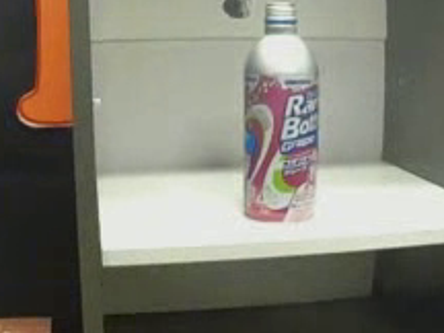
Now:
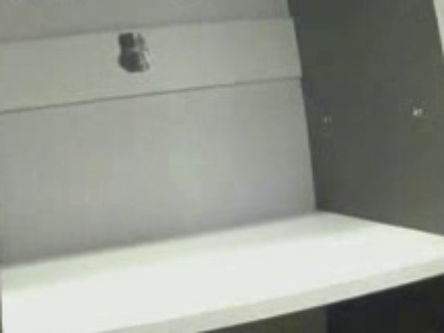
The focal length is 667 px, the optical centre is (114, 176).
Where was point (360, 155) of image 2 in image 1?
[426, 119]
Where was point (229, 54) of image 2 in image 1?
[324, 11]
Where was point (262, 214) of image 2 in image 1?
[334, 158]
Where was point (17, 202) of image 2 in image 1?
[119, 120]
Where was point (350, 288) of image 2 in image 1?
[396, 239]
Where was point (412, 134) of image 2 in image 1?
out of view
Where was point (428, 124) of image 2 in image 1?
out of view
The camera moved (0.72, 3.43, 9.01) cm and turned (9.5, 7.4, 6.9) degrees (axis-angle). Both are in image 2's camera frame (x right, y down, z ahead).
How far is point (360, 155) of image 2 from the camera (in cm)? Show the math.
In image 1: (426, 119)
Lens distortion: too large to triangulate
Depth by eye ≈ 61.8 cm
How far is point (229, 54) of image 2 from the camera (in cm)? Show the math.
In image 1: (324, 11)
Lens distortion: too large to triangulate
Depth by eye ≈ 70.8 cm
